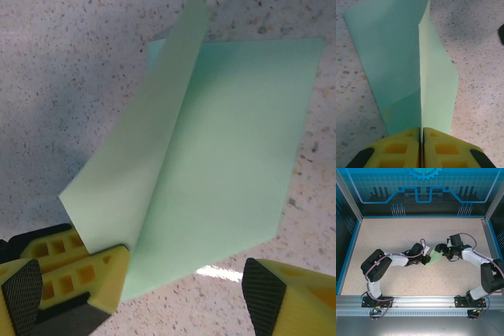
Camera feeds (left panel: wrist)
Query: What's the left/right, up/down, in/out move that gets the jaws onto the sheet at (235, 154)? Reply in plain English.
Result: Go 2.0 in right, 0.6 in up and 2.7 in forward.
